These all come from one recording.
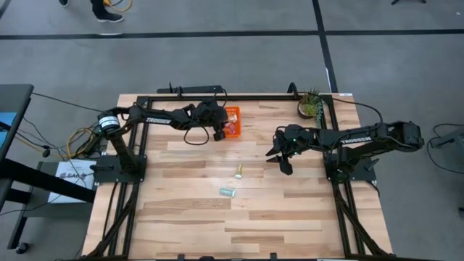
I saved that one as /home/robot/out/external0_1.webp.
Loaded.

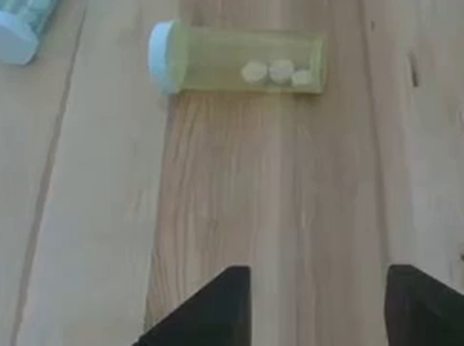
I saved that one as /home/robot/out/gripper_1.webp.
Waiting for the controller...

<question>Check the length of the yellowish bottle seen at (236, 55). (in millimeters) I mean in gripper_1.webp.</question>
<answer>64 mm</answer>
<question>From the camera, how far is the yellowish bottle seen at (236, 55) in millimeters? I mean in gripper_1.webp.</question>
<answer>238 mm</answer>
